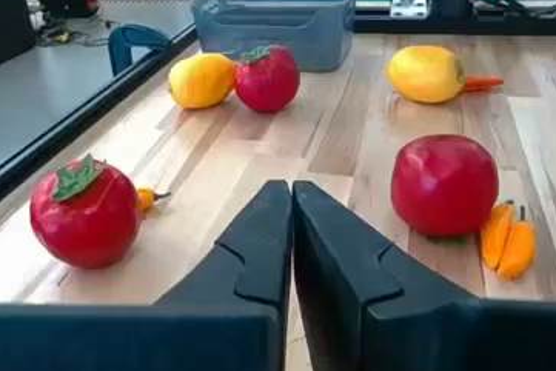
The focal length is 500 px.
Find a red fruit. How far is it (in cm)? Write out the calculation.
Location: (445, 174)
Edges: (391, 186), (496, 186)
Size in the image = 496 - 391 = 105 px
Real size ≈ 6.3 cm
Distance from the camera = focal length * real size / size in the image = 500 * 6.3 / 105 = 30.0 cm
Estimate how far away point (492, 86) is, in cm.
52.0
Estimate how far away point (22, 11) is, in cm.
380.6
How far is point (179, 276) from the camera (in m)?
0.31
